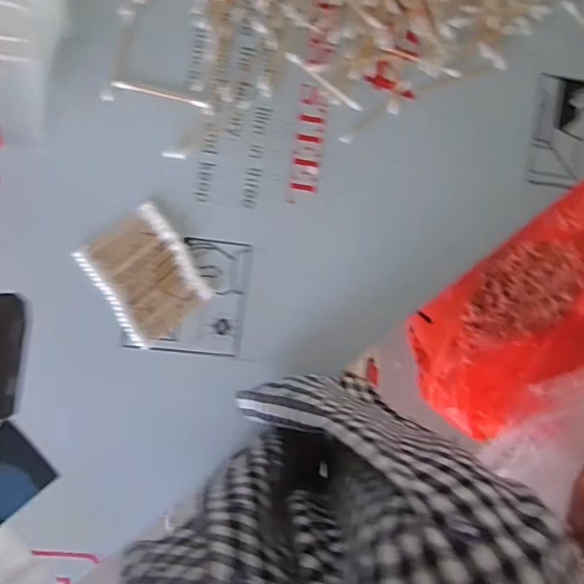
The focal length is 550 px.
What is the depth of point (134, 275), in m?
0.43
